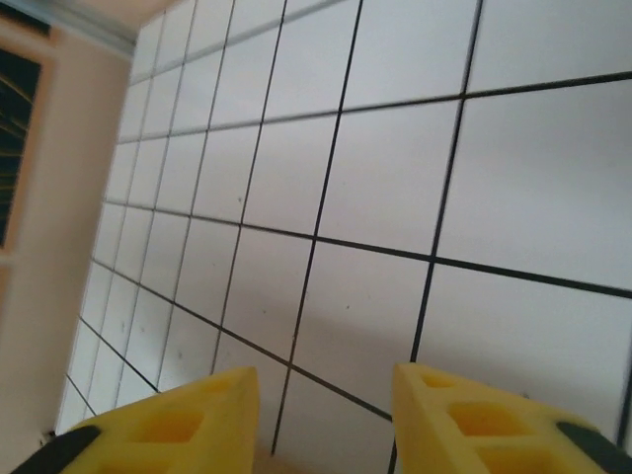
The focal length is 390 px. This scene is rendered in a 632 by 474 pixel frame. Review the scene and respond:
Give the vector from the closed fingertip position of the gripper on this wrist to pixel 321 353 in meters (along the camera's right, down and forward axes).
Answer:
(0.002, 0.046, 0.188)

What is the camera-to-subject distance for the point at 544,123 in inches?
7.92

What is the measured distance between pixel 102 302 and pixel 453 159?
1.839ft

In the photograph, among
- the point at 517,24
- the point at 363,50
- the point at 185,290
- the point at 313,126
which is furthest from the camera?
the point at 185,290

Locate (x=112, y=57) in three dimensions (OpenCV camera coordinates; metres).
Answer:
(-0.367, -0.330, 0.696)

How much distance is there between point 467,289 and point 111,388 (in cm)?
50.6

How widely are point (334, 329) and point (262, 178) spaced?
15.9 centimetres

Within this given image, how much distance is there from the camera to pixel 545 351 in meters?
0.186

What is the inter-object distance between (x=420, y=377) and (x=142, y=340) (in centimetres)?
47.3

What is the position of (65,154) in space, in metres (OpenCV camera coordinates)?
(-0.428, -0.148, 0.661)

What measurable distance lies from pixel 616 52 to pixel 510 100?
48 mm

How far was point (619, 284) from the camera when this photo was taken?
17.1 centimetres

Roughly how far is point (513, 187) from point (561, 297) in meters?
0.061

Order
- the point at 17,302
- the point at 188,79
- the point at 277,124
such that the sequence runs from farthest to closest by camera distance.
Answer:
the point at 17,302 → the point at 188,79 → the point at 277,124

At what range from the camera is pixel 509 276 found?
0.203 meters

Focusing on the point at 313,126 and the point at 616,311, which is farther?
the point at 313,126

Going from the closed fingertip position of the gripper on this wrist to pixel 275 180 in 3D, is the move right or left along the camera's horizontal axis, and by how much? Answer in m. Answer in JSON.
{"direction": "left", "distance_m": 0.038}

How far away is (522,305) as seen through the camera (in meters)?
0.196

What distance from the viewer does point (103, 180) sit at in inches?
27.42

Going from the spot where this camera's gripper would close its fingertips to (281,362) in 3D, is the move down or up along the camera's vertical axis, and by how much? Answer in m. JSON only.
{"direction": "down", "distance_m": 0.062}

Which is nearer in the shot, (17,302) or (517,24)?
(517,24)

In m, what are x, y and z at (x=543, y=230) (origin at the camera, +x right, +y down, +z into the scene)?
(0.114, -0.005, 0.195)

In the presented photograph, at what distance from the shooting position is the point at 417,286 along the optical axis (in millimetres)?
237

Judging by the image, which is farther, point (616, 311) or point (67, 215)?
point (67, 215)

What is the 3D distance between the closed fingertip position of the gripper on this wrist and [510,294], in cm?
14.6

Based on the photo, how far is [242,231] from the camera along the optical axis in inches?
14.54

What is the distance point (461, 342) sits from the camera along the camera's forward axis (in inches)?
8.45
